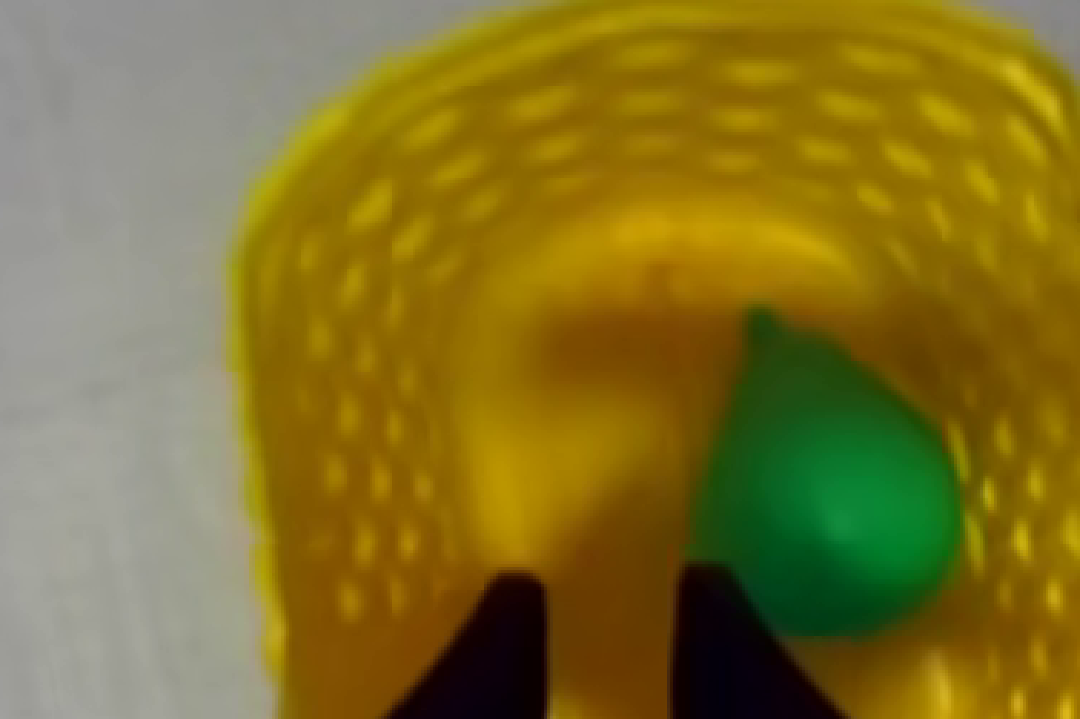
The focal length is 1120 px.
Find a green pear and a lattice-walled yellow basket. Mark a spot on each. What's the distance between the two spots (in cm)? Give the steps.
Green pear: at (820, 499), depth: about 24.3 cm
Lattice-walled yellow basket: at (350, 242), depth: about 22.8 cm
Difference in the image plane: about 11.5 cm
Depth difference = 24.3 - 22.8 = 1.5 cm
Distance = sqrt(difference in the image plane^2 + depth difference^2) = sqrt(11.5^2 + 1.5^2) = 11.6 cm
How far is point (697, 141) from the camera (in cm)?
26.3
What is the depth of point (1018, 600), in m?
0.265
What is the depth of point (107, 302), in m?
0.306
